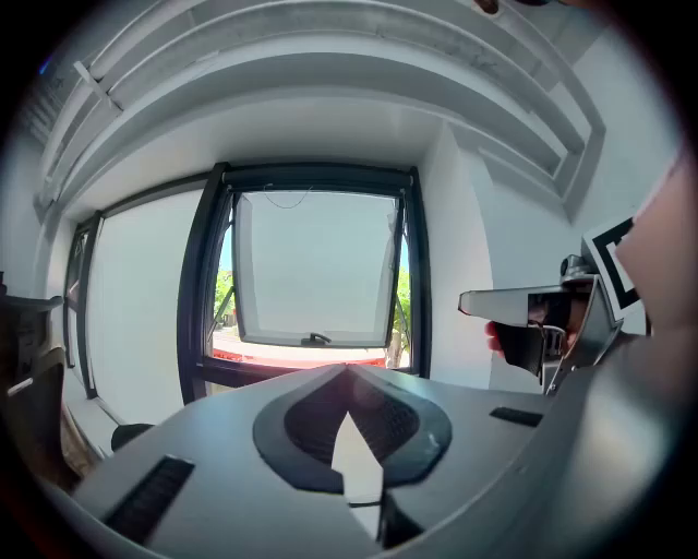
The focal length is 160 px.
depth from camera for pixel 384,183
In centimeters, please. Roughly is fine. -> 63 centimeters
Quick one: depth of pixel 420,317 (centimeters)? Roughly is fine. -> 56 centimeters
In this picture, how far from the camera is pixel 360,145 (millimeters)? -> 553 millimeters
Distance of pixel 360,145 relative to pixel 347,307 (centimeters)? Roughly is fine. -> 73 centimeters
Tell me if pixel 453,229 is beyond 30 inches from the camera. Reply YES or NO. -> NO
